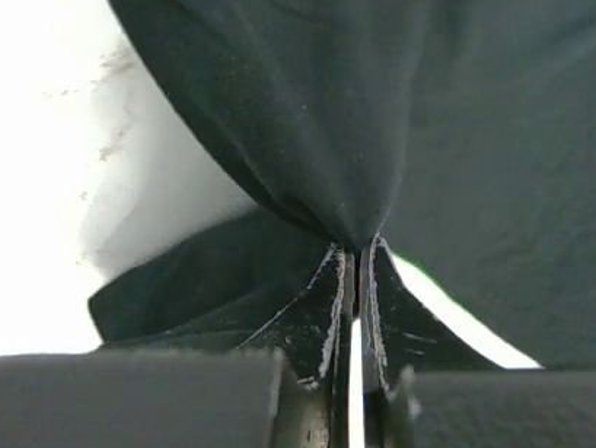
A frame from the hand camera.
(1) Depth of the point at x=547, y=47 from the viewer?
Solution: 387 mm
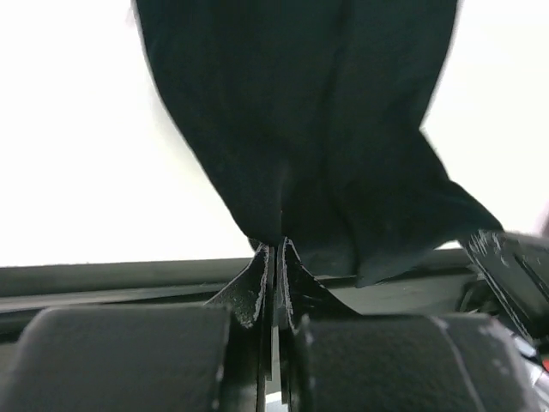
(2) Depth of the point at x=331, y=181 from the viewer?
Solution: 229 mm
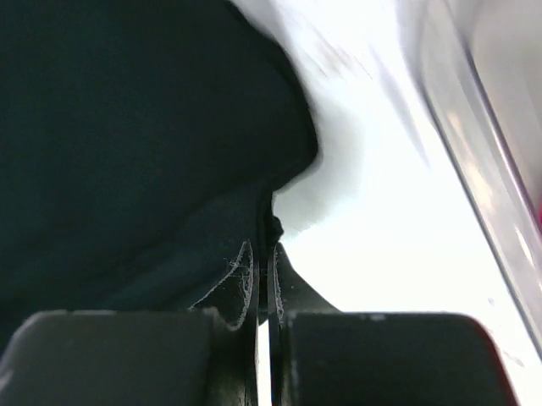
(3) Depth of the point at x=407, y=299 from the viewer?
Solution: 215 mm
